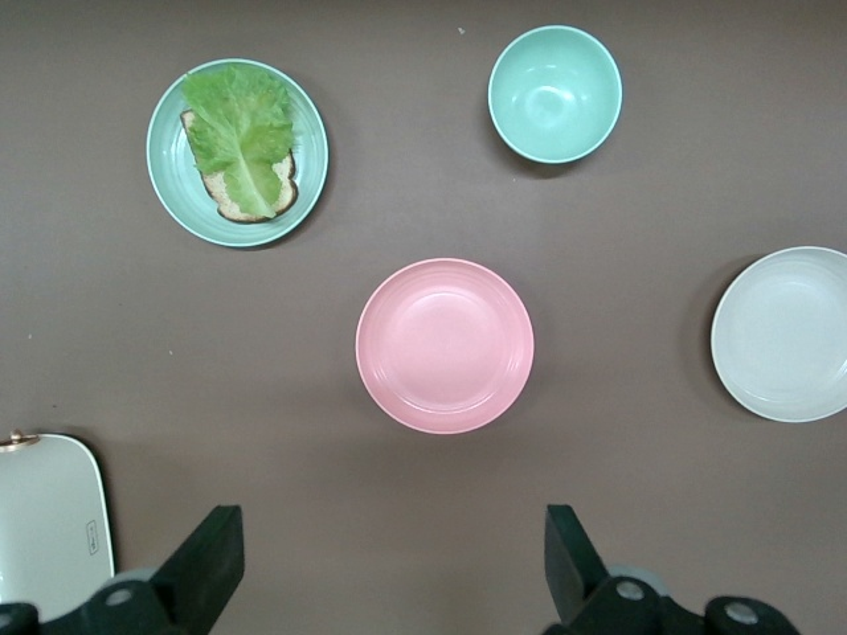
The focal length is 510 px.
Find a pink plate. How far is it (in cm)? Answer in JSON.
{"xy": [445, 330], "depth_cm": 59.0}
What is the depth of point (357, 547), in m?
0.622
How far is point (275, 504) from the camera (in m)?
0.618
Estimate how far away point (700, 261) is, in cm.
57.8
